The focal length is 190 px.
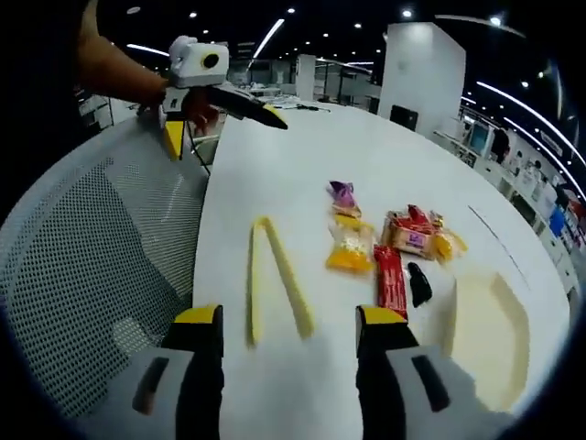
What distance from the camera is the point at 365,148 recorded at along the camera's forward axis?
1.679 ft

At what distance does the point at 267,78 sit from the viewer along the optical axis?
4.512 m

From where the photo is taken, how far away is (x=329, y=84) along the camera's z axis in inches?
175.47

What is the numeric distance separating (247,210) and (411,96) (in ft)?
10.108

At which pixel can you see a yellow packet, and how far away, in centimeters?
(349, 247), 19.3 centimeters

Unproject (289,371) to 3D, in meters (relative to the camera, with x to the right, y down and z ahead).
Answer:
(0.000, 0.112, 0.114)

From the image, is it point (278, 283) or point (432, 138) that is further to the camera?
point (432, 138)

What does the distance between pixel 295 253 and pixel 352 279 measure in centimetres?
6.7

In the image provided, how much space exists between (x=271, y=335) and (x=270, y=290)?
0.044 m

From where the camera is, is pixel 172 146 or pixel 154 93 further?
pixel 154 93

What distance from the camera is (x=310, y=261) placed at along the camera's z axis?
0.649ft

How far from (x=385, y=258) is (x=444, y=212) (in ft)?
0.776

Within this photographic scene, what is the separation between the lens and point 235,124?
669 millimetres

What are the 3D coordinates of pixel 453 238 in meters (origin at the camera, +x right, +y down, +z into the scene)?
(0.245, 0.024, 0.211)

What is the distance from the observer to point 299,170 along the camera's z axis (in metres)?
0.359

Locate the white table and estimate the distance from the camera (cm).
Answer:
(302,165), 37.6 cm

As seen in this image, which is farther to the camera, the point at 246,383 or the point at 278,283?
the point at 278,283

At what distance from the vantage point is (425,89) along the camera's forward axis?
1.673m

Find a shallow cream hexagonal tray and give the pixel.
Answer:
(499,339)

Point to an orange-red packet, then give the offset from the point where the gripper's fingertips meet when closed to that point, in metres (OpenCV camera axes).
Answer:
[409,235], offset (0.135, -0.040, 0.075)

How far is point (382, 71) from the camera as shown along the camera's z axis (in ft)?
7.763

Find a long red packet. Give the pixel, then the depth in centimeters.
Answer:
(389, 280), 16.5 centimeters

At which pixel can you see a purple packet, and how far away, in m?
[342,195], 0.262 m
